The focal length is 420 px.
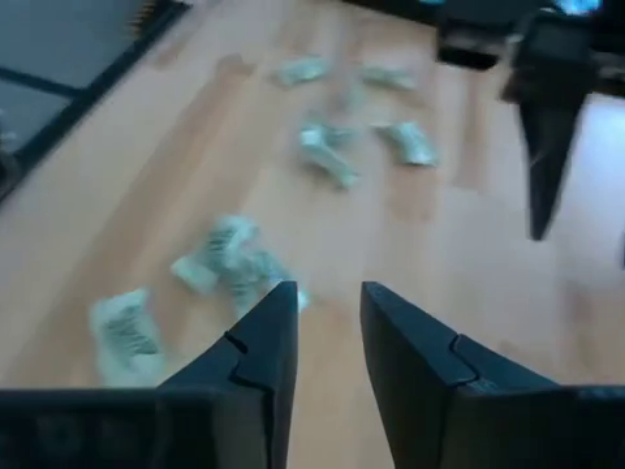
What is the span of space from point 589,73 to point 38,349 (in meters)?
0.277

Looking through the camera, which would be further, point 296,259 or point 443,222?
point 443,222

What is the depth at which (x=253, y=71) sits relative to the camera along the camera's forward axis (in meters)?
0.395

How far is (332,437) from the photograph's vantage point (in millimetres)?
209

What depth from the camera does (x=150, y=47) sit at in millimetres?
389

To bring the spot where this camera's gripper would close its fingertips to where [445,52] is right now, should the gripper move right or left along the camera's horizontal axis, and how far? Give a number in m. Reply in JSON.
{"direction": "right", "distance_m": 0.064}

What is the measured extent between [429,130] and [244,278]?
237 millimetres

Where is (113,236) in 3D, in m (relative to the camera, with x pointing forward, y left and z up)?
(0.255, 0.121, -0.001)

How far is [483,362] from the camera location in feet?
0.221

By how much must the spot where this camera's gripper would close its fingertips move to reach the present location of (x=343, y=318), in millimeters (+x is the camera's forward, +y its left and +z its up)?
(141, -11, -31)

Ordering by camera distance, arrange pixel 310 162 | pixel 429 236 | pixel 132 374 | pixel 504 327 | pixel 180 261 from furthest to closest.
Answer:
pixel 310 162 > pixel 429 236 > pixel 504 327 > pixel 180 261 > pixel 132 374

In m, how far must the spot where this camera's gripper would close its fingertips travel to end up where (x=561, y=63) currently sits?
0.139

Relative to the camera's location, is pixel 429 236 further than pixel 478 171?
No

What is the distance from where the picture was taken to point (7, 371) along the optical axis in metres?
0.197

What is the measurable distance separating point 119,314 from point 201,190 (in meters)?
0.109

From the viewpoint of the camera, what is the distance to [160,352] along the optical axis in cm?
21.7

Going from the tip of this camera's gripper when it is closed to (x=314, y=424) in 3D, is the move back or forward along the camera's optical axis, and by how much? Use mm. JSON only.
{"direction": "forward", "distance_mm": 102}

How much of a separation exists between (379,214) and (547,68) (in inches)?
6.04

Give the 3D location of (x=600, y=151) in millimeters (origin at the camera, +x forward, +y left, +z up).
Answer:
(415, -278, 80)

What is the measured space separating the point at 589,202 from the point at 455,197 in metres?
0.125

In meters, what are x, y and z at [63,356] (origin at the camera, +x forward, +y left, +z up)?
(0.207, 0.124, -0.061)

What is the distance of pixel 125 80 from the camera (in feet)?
1.152

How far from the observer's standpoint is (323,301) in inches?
10.05

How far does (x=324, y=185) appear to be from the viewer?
1.040ft

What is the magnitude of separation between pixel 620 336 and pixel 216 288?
261 millimetres

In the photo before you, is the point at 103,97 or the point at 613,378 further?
the point at 103,97

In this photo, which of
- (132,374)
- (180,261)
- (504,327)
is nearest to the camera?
(132,374)
